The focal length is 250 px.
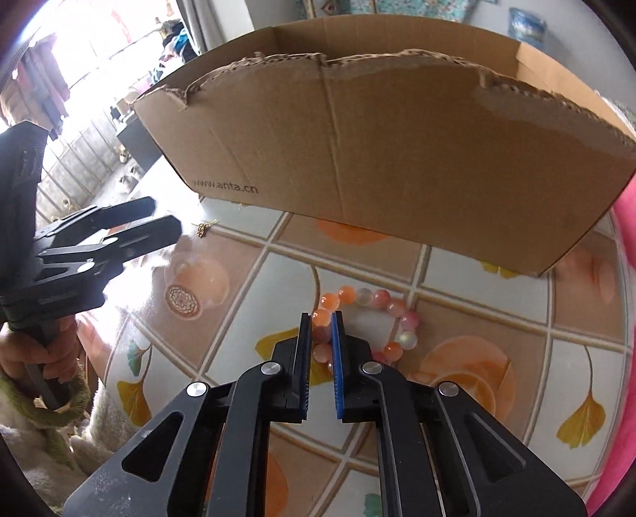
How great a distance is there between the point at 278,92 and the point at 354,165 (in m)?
0.05

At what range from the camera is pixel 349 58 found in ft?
0.21

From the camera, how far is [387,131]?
0.289ft

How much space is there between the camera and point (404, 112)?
0.253 feet

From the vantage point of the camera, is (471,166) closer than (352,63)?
No

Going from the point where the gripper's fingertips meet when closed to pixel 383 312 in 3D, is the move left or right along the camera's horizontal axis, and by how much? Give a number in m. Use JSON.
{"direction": "right", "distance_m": 0.030}

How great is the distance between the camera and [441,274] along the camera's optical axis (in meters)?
0.13

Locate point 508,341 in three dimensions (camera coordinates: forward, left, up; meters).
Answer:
(0.106, -0.105, -0.045)

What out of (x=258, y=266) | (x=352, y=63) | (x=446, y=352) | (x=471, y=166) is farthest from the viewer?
(x=258, y=266)

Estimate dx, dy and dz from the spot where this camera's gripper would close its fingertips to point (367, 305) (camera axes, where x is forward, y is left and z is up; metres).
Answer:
(0.003, -0.022, 0.013)

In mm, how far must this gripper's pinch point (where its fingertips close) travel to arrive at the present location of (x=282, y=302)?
32

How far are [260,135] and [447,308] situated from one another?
0.14 meters

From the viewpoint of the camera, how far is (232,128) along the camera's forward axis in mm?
112

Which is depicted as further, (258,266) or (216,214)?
(216,214)

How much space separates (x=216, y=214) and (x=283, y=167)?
89mm

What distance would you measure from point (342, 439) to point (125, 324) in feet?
0.62

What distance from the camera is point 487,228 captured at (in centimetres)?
11.1

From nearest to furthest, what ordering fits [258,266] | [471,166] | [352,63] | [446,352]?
[352,63]
[471,166]
[446,352]
[258,266]

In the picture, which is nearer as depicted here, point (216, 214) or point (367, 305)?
point (367, 305)

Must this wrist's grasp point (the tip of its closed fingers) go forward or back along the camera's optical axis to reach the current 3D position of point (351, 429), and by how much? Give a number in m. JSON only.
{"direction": "back", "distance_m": 0.027}

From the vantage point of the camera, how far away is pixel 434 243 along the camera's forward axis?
140mm

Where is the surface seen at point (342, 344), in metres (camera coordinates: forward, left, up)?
(0.091, -0.007, -0.032)

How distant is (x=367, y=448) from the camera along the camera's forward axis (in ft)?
0.31

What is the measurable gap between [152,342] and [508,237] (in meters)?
0.24

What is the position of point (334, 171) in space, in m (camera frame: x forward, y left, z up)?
(0.121, -0.005, 0.047)

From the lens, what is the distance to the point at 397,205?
0.12 metres

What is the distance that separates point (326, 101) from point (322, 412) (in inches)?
5.66
